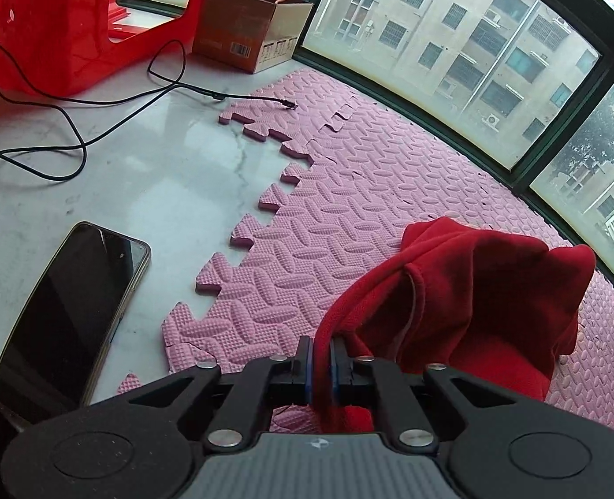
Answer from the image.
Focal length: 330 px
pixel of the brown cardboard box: [249, 30]
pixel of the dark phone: [72, 316]
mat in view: Y
